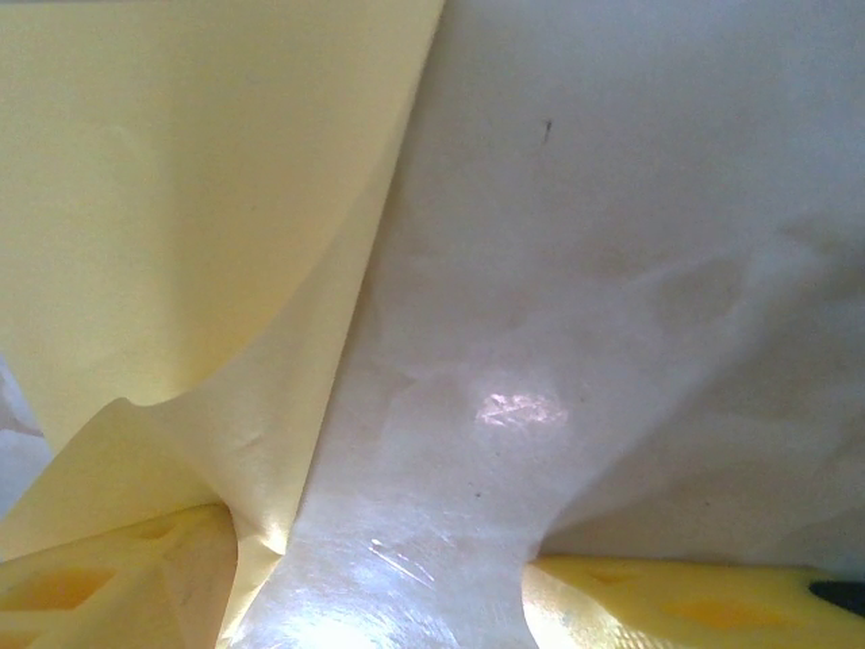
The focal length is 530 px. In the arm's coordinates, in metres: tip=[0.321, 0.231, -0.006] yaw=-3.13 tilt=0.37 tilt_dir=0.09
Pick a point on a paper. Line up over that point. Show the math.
Paper: pixel (177, 203)
Going straight down, the gripper lands at: (436, 531)
Offset right in the picture ≈ -0.031 m
Offset up in the picture ≈ 0.057 m
Picture right, in the arm's axes = (cos(yaw), sin(yaw)) = (cos(-3.13), sin(-3.13)) = (-1.000, -0.012)
Picture up, in the arm's axes = (-sin(yaw), cos(yaw)) = (0.012, -1.000)
Move = offset right × picture right + offset up × picture up = -0.031 × (-1.000, -0.012) + 0.057 × (0.012, -1.000) = (0.032, -0.057) m
New position = tip + move = (0.321, 0.231) + (0.032, -0.057) = (0.353, 0.174) m
Length of the move = √(0.032² + (-0.057)²) = 0.065 m
Lined up before the move (within 0.02 m)? 0.065 ≥ 0.02, so no
